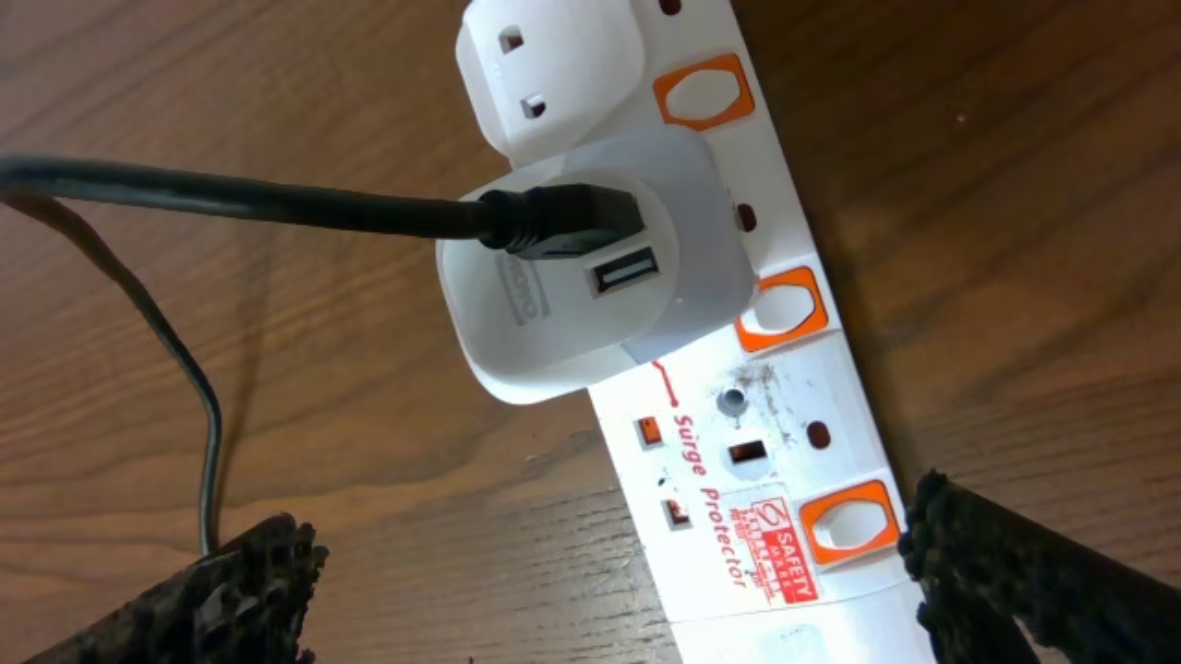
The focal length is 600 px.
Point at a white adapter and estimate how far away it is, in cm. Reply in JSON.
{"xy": [563, 321], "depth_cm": 12.3}
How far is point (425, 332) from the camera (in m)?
0.21
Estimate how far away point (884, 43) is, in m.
0.15
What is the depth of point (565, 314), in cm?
12.2
